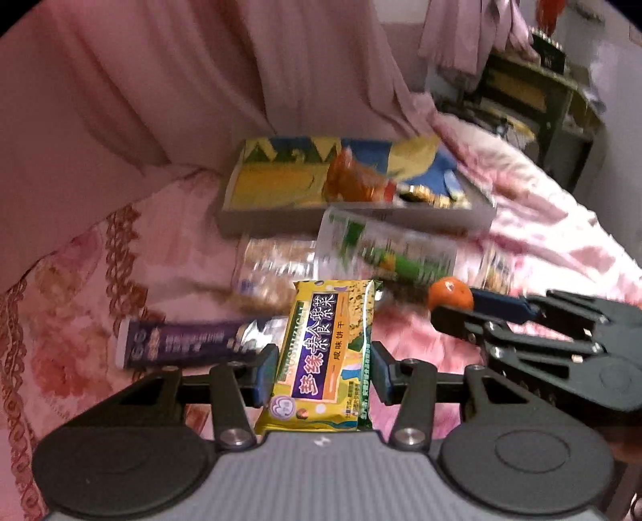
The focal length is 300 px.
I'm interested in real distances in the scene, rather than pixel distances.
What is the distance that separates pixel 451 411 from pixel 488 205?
28.5cm

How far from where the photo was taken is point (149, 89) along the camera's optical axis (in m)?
0.32

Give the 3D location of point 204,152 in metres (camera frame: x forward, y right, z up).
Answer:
(0.450, -0.203, 0.216)

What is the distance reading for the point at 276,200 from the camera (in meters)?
0.39

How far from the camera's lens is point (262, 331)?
239mm

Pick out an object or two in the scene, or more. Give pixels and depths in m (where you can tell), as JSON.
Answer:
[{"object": "clear biscuit bag", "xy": [272, 269]}, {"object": "dark shelf", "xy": [533, 91], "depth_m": 0.599}, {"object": "white-and-green packet", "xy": [390, 248]}, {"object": "purple tube-shaped pack", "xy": [188, 340], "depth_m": 0.221}, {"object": "shallow grey box", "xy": [401, 217], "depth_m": 0.331}, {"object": "mandarin", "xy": [448, 294], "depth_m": 0.186}]

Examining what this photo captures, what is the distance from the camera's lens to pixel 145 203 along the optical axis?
0.35 meters

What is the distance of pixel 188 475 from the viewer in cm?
4.4

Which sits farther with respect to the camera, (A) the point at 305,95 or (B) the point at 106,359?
(A) the point at 305,95

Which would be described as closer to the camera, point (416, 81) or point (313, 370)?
point (313, 370)

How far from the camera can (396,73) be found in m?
0.50

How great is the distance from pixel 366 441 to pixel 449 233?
1.132 feet

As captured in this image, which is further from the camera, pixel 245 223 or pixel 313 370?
pixel 245 223

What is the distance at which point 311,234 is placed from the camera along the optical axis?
338mm

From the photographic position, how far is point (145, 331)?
221mm

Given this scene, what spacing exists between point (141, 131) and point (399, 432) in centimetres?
51.1

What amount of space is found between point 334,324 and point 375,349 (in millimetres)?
29

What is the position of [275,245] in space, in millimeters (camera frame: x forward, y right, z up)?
(288, -47, 32)
